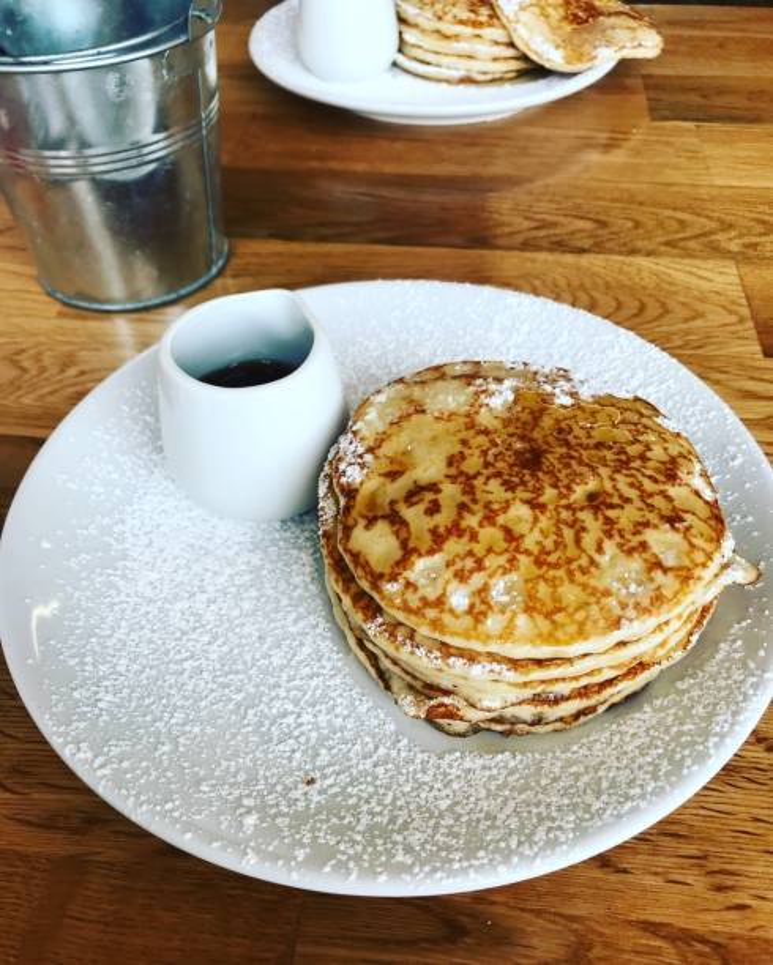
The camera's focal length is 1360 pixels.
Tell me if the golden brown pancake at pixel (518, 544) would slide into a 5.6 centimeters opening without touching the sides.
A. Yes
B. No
B.
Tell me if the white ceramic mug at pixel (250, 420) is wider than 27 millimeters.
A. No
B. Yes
B.
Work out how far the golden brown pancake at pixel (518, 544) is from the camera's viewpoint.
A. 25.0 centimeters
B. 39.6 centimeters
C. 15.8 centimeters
B.
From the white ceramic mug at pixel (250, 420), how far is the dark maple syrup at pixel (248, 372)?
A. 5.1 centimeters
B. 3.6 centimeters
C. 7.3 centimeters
B.
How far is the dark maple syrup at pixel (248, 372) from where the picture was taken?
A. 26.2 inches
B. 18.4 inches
B.
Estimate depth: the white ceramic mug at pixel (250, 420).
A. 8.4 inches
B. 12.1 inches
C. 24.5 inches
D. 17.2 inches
D.
